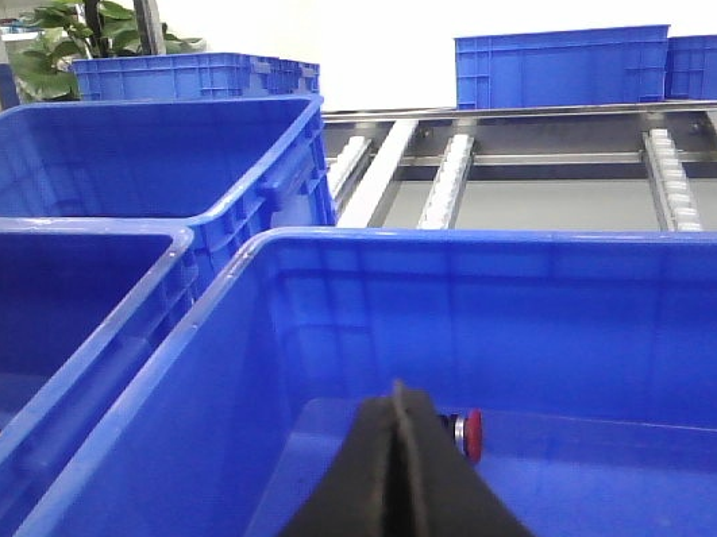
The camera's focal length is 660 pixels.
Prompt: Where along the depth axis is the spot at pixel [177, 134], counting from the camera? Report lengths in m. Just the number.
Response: 0.840

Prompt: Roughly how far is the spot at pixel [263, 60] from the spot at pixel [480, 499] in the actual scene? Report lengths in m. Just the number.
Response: 1.771

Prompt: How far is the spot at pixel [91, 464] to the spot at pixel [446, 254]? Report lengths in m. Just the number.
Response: 0.255

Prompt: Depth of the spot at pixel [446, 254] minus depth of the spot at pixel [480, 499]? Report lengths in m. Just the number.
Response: 0.379

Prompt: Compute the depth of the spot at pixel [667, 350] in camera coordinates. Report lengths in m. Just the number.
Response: 0.457

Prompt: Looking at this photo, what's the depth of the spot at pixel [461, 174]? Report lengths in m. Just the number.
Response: 0.982

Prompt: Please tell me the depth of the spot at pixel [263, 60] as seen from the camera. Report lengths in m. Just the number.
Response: 1.737

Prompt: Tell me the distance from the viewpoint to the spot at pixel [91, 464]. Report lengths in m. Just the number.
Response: 0.314

